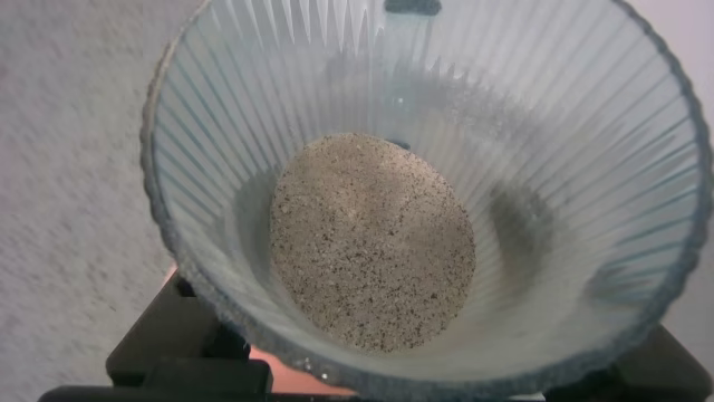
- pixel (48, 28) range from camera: 31.9 centimetres
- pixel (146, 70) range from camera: 33.4 centimetres
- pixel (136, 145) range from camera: 31.1 centimetres
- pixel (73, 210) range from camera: 28.2 centimetres
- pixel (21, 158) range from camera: 28.2 centimetres
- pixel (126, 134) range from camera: 31.1 centimetres
